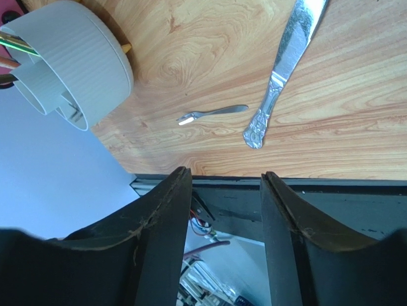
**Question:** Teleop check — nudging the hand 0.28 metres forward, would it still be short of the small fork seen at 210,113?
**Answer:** No.

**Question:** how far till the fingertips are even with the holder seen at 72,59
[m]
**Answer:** Close to 0.196 metres.

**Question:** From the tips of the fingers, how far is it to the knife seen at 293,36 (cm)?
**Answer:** 12.6 centimetres, roughly.

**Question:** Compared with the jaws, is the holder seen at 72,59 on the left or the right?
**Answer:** The holder seen at 72,59? left.

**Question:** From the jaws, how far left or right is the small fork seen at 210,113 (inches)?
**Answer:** Probably 0.7 inches to the left.

